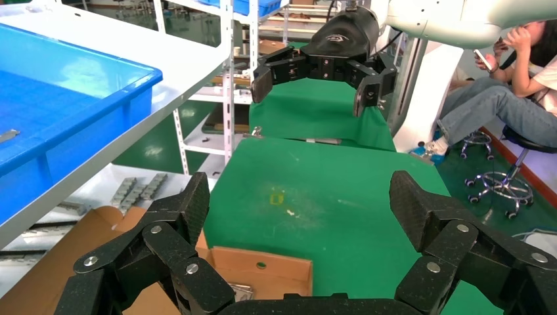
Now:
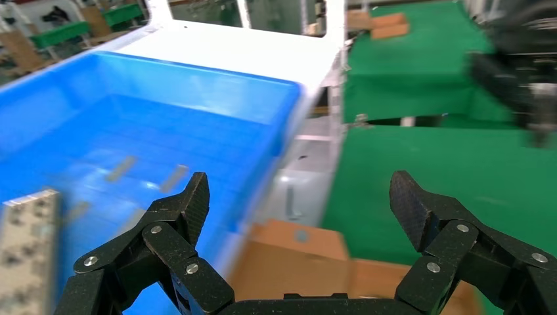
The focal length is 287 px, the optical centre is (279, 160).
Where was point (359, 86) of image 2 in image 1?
[266, 106]
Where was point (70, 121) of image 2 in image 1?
out of view
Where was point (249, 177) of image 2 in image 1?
[70, 133]
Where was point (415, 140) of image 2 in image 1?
[300, 152]
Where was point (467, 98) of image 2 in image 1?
[355, 126]
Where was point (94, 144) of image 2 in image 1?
out of view
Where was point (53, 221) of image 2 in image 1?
out of view
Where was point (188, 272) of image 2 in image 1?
on the gripper
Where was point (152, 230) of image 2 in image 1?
on the gripper
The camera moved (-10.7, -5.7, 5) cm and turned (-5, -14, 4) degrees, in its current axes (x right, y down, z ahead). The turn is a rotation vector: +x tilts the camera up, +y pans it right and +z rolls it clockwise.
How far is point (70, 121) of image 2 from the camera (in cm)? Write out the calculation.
Match in image 1: out of view, so can't triangulate
Depth ≈ 42.5 cm
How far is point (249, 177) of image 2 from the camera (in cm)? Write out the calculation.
Match in image 1: (70, 133)
Lens distortion: small
Without the rotation = (70, 133) rotated by (5, 14, -4) degrees = (159, 123)
Shift in x = 159 - 249 = -90 px
Pixels from centre = 159 - 279 = -120 px
Depth = (focal length · move right - pixels from centre · move ahead) / shift = (287 · (-10.7) - (-120) · 5) / (-90) = (-3070.9 - (-600)) / (-90) = -2470.9 / (-90) = 27.5 cm
